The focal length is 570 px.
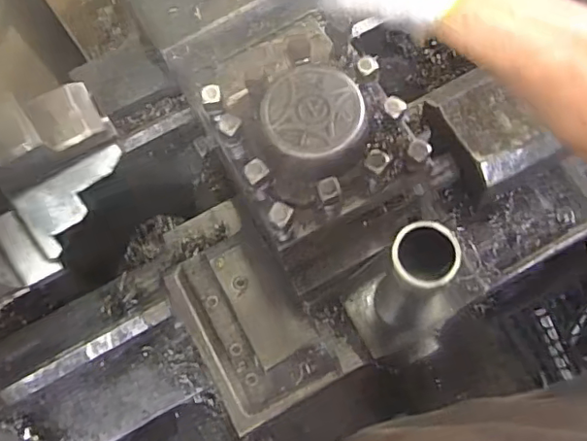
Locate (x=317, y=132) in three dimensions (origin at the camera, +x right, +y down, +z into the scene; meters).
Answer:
(0.019, -0.069, 0.449)

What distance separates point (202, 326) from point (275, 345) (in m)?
0.082

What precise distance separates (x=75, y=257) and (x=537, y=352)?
100.9 centimetres

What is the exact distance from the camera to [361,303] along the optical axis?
0.598m

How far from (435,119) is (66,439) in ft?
1.870

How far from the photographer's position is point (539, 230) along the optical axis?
635mm

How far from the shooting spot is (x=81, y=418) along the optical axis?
70.4 cm

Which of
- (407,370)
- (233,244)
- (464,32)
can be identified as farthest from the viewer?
(407,370)

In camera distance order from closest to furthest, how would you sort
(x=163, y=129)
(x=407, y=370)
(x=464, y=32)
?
(x=464, y=32), (x=163, y=129), (x=407, y=370)

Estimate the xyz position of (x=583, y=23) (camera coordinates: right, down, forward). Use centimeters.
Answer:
(17.4, -11.8, 33.6)

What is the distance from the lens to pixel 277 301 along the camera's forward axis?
2.047ft

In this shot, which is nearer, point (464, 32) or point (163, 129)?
point (464, 32)

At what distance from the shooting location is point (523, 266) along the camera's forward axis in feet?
2.055

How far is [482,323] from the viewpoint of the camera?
1.452 meters

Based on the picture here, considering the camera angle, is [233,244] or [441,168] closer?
[441,168]

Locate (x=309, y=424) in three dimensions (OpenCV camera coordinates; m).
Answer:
(0.040, 0.517, 1.453)

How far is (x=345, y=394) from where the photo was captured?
145.2 cm

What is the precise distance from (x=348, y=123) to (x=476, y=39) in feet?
0.467

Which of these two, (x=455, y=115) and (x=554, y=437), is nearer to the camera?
(x=554, y=437)

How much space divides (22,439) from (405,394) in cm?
95.5

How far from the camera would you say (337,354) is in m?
0.601

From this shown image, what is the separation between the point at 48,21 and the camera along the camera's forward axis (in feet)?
3.359

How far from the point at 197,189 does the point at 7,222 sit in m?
0.286
